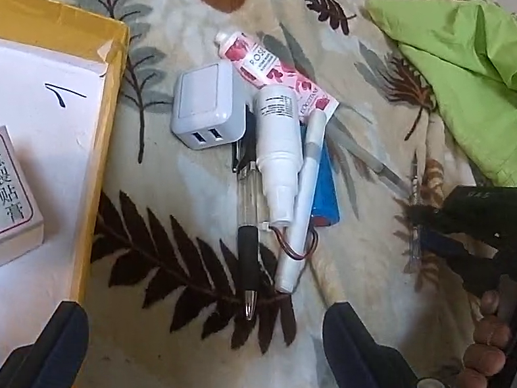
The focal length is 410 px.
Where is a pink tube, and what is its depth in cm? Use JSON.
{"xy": [262, 66], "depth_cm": 27.5}
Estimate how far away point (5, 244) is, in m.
0.138
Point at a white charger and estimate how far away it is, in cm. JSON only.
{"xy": [206, 106], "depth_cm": 22.0}
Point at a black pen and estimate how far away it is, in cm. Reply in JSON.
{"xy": [248, 240], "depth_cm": 22.5}
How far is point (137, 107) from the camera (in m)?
0.236
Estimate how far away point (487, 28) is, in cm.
37.3
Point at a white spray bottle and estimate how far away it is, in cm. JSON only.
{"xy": [279, 147], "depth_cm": 24.0}
